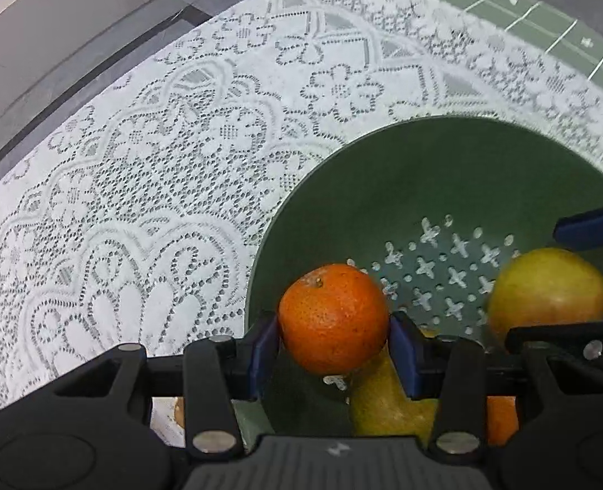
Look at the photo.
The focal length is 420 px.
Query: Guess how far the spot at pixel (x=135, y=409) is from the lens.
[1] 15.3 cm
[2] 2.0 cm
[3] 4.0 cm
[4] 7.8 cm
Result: 4
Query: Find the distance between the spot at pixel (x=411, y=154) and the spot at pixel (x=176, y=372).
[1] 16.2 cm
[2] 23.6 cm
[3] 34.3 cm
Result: 1
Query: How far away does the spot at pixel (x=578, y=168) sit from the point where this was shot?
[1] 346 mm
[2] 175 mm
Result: 2
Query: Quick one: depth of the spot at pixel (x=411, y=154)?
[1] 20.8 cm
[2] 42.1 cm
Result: 1
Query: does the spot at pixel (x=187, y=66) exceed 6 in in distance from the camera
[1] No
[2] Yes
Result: 2
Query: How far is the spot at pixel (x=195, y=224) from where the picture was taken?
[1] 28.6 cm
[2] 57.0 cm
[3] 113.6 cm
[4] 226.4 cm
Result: 1
